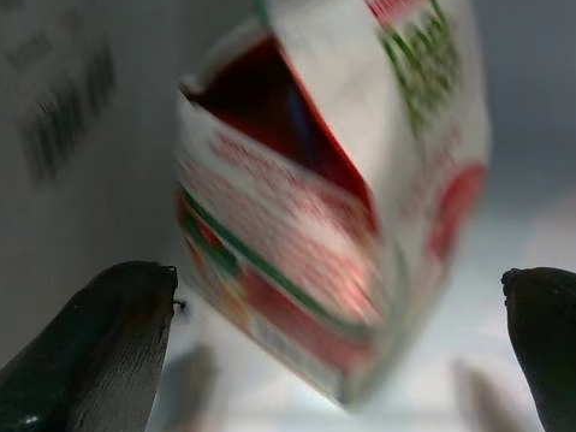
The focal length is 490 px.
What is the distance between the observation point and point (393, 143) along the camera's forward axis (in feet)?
0.29

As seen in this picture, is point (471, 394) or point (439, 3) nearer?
point (439, 3)

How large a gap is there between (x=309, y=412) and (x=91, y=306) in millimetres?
77

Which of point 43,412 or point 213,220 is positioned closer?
point 43,412

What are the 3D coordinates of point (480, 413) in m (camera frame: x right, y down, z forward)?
(0.054, 0.055, 0.133)

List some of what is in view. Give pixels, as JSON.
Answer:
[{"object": "carton", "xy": [331, 202]}]

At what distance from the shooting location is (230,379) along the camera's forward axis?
0.14m

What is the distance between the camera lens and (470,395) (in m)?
0.14

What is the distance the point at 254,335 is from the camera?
13.9 cm

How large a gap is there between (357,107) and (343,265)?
0.097ft

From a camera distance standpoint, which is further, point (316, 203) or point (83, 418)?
point (316, 203)

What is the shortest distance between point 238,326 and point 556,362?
3.46 inches

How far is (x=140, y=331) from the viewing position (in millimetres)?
80

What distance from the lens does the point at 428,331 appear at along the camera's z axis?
0.15m

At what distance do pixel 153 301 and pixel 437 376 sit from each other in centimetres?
9.2

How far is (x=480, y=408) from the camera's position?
134 millimetres

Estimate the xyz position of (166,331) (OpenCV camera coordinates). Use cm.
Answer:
(-2.4, 2.3, 9.5)

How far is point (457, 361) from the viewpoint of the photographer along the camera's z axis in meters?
0.14
